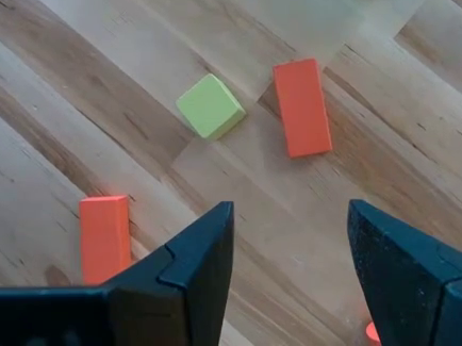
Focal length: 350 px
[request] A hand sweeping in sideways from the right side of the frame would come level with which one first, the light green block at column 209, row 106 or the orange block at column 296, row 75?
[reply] the orange block
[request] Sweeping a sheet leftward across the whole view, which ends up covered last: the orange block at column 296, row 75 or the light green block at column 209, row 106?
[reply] the light green block
